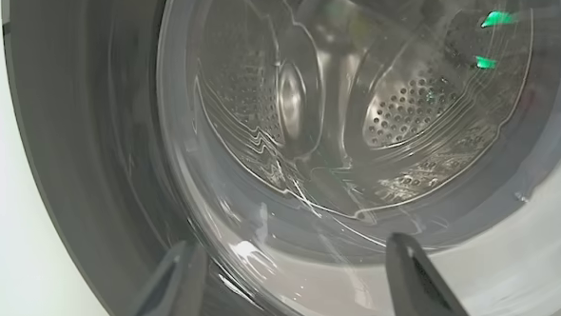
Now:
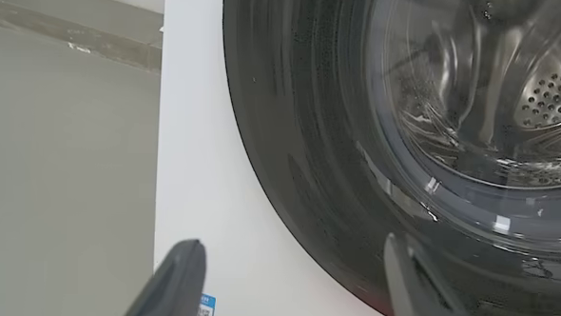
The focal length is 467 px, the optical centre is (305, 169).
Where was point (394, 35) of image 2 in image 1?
[206, 67]
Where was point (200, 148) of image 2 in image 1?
[8, 191]
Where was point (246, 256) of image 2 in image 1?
[78, 301]
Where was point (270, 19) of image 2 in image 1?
[60, 54]
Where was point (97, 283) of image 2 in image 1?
out of view
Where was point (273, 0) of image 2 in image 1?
[60, 34]
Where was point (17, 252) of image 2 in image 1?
out of view
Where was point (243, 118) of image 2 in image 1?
[45, 158]
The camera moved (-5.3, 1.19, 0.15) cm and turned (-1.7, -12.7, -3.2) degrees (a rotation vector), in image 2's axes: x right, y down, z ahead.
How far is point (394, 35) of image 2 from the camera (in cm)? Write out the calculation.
In image 1: (206, 67)
Lens distortion: small
Without the rotation = (206, 67) rotated by (1.7, 12.7, 3.2) degrees = (317, 52)
Disparity in x = 317 - 394 = -77 px
Pixels from centre = 317 - 305 = 12 px
Depth = (focal length × move right - pixels from centre × move ahead) / disparity = (467 × (-5.3) - 12 × 0.15) / (-77) = (-2475.1 - 1.8) / (-77) = -2476.9 / (-77) = 32.2 cm
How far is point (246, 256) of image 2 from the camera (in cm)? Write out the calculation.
In image 1: (78, 301)
Lens distortion: small
Without the rotation = (78, 301) rotated by (1.7, 12.7, 3.2) degrees = (190, 268)
Disparity in x = 190 - 246 = -56 px
Pixels from centre = 190 - 305 = -115 px
Depth = (focal length × move right - pixels from centre × move ahead) / disparity = (467 × (-5.3) - (-115) × 0.15) / (-56) = (-2475.1 - (-17.25)) / (-56) = -2457.85 / (-56) = 43.9 cm
